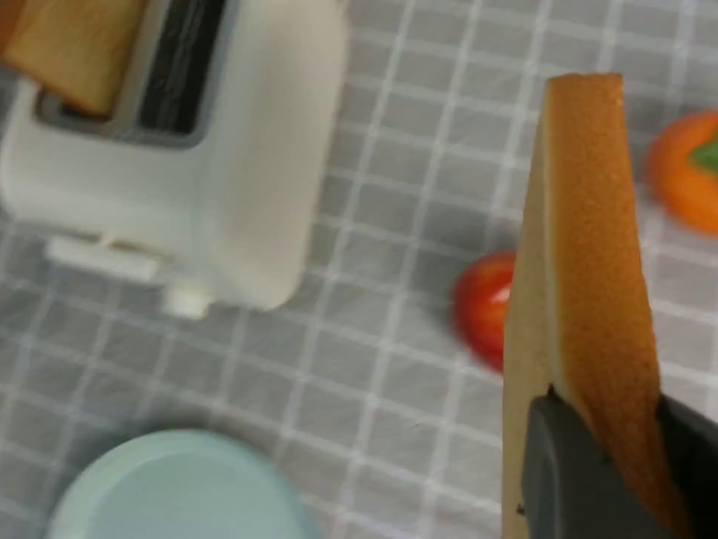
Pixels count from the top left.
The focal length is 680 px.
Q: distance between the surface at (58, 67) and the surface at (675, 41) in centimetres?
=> approx 41.4 cm
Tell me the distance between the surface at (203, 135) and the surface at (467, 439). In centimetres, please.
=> Approximately 24.6 cm.
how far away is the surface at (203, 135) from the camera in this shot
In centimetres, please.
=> 32.7 cm.
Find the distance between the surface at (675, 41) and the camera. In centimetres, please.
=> 49.7 cm.
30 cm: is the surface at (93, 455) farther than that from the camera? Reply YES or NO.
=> YES
